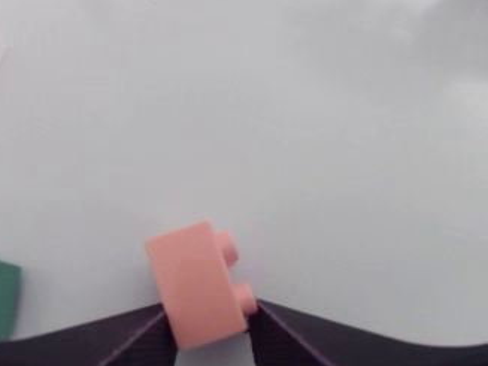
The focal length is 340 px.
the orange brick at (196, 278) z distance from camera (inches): 3.5
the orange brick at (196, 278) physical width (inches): 0.8
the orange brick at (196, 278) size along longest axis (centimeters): 3.2
